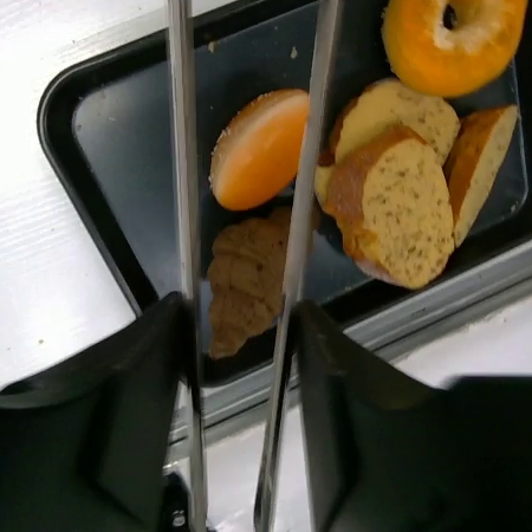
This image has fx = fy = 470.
Which horizontal direction does the smaller slice at (479,150) take toward the larger slice at (388,198) in this image, right or left?
1. right
2. left
2. left
To line up with the tray at (104,123), does the gripper go right or left?
1. right
2. left
2. left
